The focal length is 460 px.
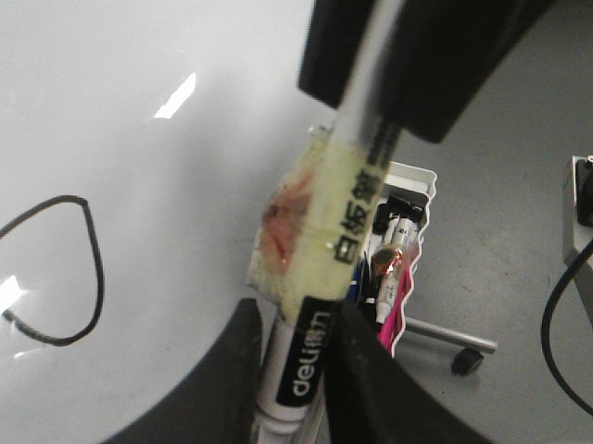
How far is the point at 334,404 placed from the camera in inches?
3.63

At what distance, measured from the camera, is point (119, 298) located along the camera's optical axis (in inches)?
7.13

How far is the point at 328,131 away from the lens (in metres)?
0.090

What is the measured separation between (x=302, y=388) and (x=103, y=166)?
135mm

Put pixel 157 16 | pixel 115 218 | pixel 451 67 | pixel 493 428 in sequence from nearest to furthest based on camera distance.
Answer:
1. pixel 451 67
2. pixel 115 218
3. pixel 157 16
4. pixel 493 428

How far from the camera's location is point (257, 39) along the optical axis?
0.253 m

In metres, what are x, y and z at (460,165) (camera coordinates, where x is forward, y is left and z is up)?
(1.381, -0.493, 0.116)

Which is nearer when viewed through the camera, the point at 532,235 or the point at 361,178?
the point at 361,178

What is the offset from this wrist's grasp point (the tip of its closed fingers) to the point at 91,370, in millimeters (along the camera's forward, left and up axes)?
(51, 74, -27)

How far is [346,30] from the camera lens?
8.6 centimetres

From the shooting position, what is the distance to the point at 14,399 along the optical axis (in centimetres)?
15.3

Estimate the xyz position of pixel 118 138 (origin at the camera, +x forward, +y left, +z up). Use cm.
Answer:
(19.6, 7.6, 2.8)

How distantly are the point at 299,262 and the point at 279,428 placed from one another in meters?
0.036

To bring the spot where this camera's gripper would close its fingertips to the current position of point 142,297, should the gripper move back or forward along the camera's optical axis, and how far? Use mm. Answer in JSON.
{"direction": "forward", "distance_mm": 70}

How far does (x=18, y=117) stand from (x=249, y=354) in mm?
137

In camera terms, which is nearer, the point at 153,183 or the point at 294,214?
the point at 294,214

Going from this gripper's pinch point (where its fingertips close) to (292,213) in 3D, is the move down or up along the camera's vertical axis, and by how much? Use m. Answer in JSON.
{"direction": "up", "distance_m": 0.031}

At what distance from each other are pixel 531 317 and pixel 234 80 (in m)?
1.103

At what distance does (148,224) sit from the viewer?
197 mm

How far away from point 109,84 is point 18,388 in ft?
0.394

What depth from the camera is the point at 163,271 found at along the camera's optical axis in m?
0.196

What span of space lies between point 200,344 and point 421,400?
5.32 inches

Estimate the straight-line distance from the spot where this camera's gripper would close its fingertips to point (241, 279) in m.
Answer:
0.101

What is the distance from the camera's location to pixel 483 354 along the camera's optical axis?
103.4 cm

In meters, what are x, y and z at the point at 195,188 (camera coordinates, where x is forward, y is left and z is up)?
(0.217, 0.049, 0.007)

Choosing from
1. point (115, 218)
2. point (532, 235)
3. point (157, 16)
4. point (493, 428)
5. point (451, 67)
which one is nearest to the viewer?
point (451, 67)

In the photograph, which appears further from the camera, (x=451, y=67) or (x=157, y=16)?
(x=157, y=16)
